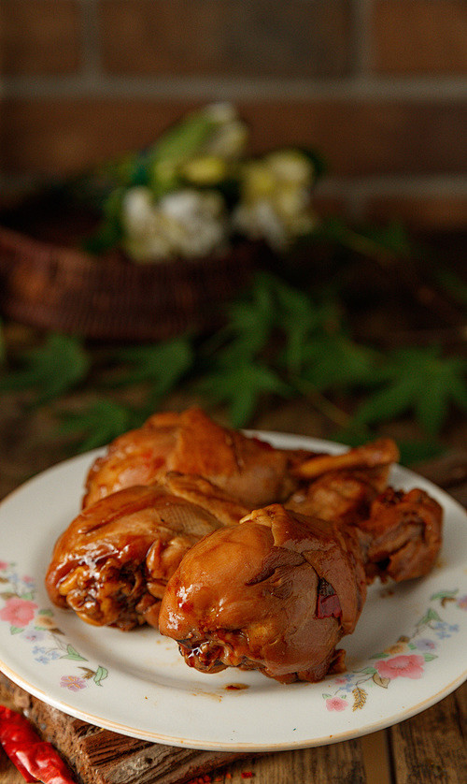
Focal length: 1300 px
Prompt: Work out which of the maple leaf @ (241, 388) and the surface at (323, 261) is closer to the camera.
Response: The maple leaf @ (241, 388).

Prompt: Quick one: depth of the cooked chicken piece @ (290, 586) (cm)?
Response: About 50.2 cm.

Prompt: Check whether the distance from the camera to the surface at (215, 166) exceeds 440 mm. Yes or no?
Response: Yes.

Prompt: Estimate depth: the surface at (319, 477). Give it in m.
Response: About 0.602 m.

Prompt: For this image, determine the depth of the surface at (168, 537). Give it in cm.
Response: About 53.3 cm.

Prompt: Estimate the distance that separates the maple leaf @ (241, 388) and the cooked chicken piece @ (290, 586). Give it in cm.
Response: About 26.7 cm.

